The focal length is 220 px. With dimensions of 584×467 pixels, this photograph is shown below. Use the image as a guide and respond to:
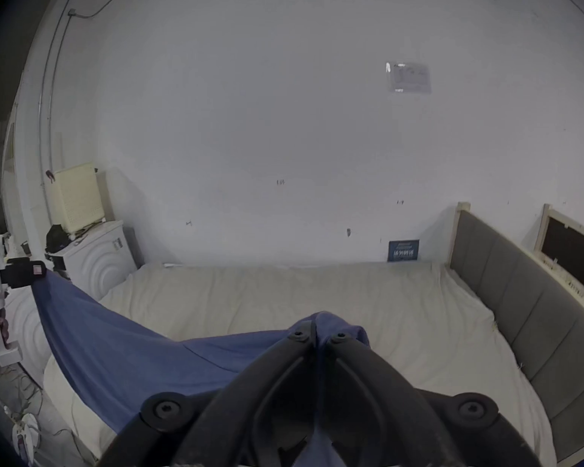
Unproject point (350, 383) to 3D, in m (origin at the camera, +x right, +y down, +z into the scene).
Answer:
(0.020, 0.056, 0.065)

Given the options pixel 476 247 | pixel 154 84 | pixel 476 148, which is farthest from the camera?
pixel 154 84

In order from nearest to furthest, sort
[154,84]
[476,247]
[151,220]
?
[476,247], [154,84], [151,220]

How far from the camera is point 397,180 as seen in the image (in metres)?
0.960

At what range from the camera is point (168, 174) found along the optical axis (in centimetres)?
120.7

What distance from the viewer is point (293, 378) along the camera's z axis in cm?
7.0

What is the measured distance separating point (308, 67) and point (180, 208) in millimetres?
1107

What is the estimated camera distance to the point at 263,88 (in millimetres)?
919

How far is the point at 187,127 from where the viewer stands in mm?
1071

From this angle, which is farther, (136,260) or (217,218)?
(136,260)

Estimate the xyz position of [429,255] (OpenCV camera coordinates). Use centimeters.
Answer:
(78.4, 13.4, 106.1)

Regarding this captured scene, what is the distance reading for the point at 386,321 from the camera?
2.302 ft

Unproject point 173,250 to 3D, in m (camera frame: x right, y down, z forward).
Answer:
(-0.863, 0.127, 1.422)

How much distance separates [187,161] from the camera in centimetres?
114.9

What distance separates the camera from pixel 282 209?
1.141 meters

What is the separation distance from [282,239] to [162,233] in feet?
2.994

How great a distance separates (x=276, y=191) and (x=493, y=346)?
115.9 cm

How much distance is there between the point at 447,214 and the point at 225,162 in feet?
4.101

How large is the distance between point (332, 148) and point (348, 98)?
261mm

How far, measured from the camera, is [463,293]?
0.687 metres

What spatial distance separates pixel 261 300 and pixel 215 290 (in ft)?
0.891

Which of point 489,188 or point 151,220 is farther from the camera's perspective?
point 151,220

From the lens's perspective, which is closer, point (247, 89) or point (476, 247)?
point (476, 247)
